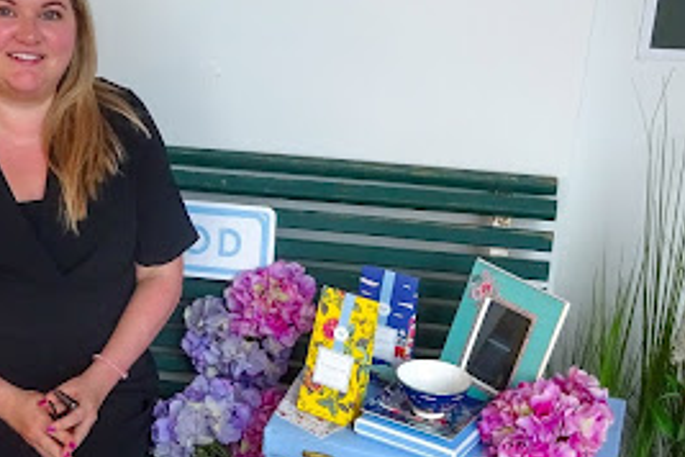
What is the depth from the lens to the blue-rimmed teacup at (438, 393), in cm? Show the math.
Opposite edges: (397, 381), (472, 381)
Physical size across the line of sight ≈ 13.8 cm
Size in the image = 472 - 397 = 75 px
Focal length ≈ 1160 px
Distance from the camera = focal length · physical size / size in the image = 1160 · 13.8 / 75 = 213.4 cm
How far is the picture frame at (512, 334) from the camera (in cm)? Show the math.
Opposite edges: (530, 281), (485, 389)
Physical size across the line of sight ≈ 21.7 cm
Size in the image = √((530 - 485)² + (389 - 281)²) = 117 px
Distance from the camera = focal length · physical size / size in the image = 1160 · 21.7 / 117 = 215.1 cm
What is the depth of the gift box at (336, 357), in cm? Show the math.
Opposite edges: (355, 294), (324, 422)
Physical size across the line of sight ≈ 24.1 cm
Size in the image = √((355 - 324)² + (422 - 294)²) = 132 px
Distance from the camera = focal length · physical size / size in the image = 1160 · 24.1 / 132 = 211.8 cm
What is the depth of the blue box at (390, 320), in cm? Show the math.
Opposite edges: (390, 268), (383, 363)
Physical size across the line of sight ≈ 18.6 cm
Size in the image = √((390 - 383)² + (363 - 268)²) = 95 px
Distance from the camera = focal length · physical size / size in the image = 1160 · 18.6 / 95 = 227.1 cm
